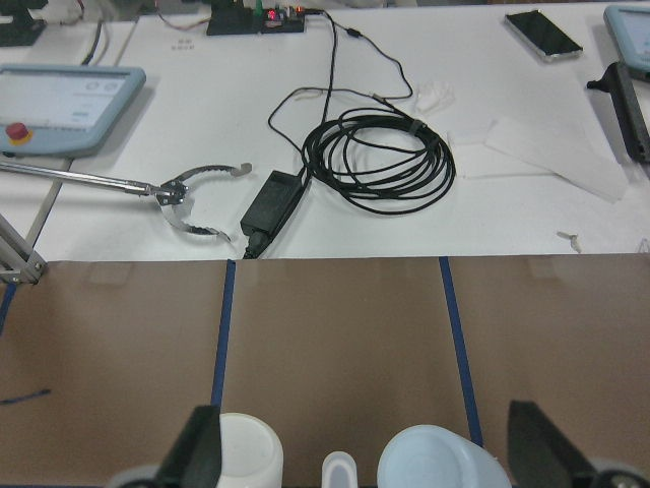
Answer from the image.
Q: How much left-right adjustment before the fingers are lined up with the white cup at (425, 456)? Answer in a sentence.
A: I need to move sideways to line up with the white cup at (425, 456), and the move is 45 mm right.
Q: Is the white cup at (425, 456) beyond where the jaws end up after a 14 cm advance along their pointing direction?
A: no
